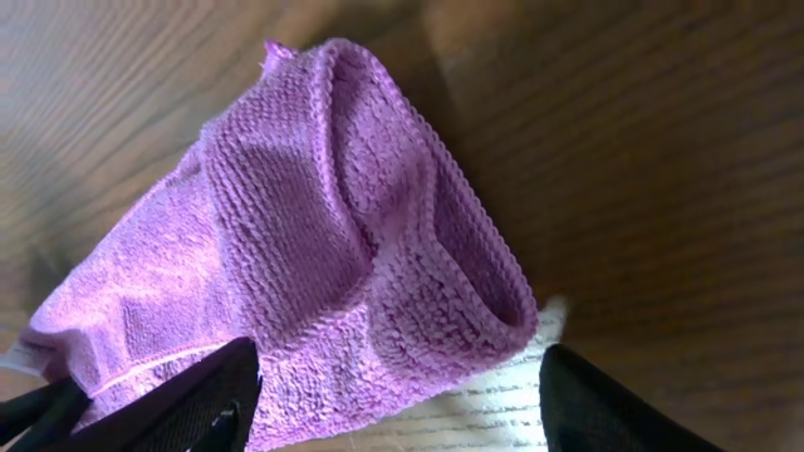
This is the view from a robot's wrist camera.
Before grasping the cloth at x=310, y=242, what lateral and vertical alignment move is needed? Reply in plain English.
Move 24 millimetres to the left and 20 millimetres up to align with the cloth.
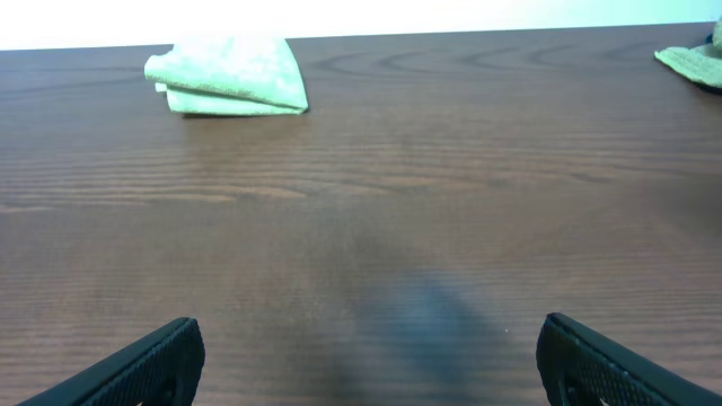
Before grasping the green cloth at x=229, y=74, what lateral and vertical alignment move is needed? Reply in plain English.
Move 139 millimetres to the left and 26 millimetres up to align with the green cloth at x=229, y=74.
